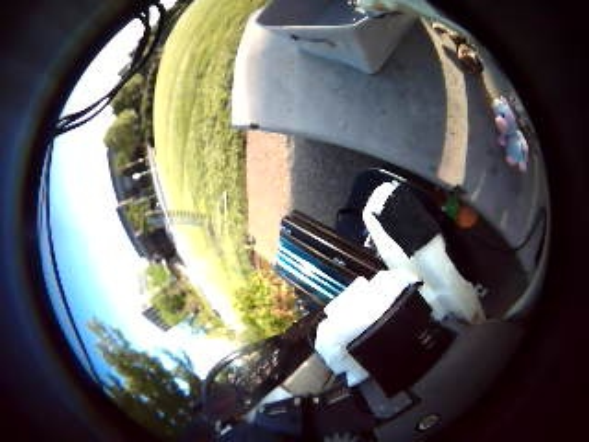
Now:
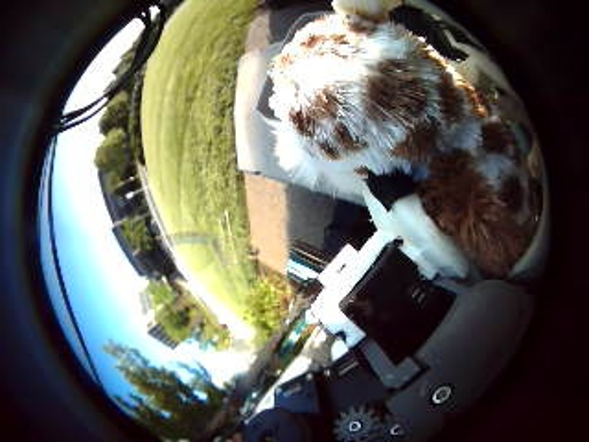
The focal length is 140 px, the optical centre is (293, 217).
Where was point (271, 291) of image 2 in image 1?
[264, 287]
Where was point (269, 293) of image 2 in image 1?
[262, 288]
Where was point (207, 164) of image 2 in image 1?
[210, 142]
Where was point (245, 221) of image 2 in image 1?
[244, 206]
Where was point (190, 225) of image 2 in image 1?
[190, 208]
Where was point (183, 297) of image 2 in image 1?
[180, 282]
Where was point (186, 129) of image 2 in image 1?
[194, 107]
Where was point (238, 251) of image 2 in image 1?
[234, 238]
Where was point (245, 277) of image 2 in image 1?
[240, 267]
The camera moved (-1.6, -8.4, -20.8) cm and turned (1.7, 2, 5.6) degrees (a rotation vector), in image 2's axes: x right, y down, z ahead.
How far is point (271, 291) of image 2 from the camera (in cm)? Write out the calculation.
In image 1: (264, 287)
Lens distortion: too large to triangulate
Depth by eye ≈ 194.6 cm
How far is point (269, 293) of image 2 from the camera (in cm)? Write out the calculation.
In image 1: (262, 288)
Lens distortion: too large to triangulate
Depth by eye ≈ 191.8 cm
